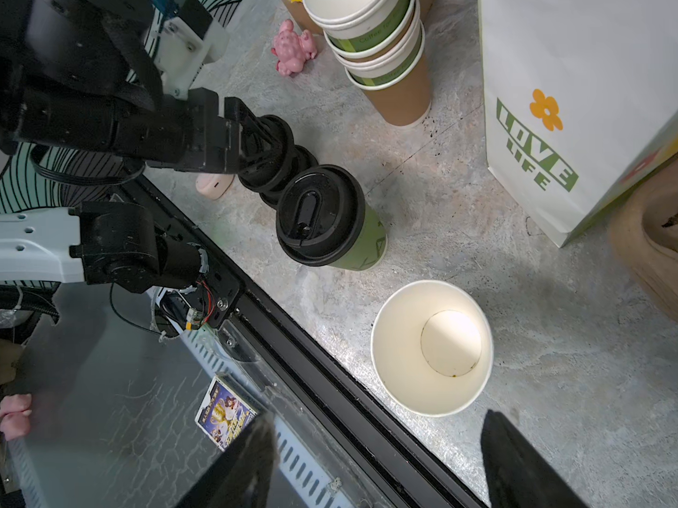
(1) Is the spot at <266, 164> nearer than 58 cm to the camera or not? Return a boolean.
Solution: True
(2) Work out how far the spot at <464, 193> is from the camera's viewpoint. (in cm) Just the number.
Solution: 33.6
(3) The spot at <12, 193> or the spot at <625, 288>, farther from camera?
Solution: spot at <12, 193>
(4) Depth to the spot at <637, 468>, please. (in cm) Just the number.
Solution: 22.4
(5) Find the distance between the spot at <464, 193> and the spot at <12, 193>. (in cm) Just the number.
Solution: 71.4
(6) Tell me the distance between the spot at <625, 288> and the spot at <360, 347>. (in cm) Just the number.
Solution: 25.9
